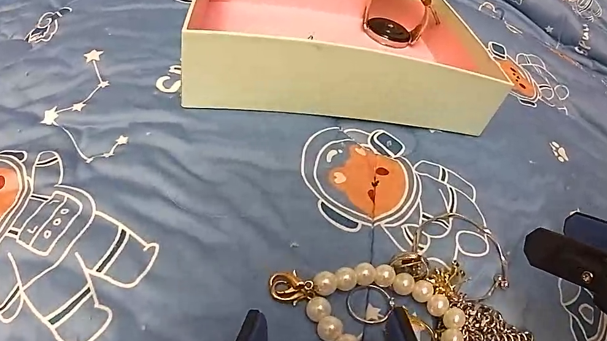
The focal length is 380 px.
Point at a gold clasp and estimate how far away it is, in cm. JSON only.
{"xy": [286, 287], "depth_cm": 14.4}
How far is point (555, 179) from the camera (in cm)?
23.8
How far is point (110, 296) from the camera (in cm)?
11.9
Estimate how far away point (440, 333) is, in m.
0.149
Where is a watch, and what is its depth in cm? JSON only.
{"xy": [382, 30], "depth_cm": 28.9}
